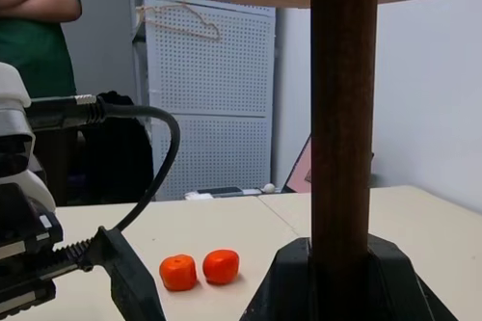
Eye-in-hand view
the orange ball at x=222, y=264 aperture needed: 3.7 cm.
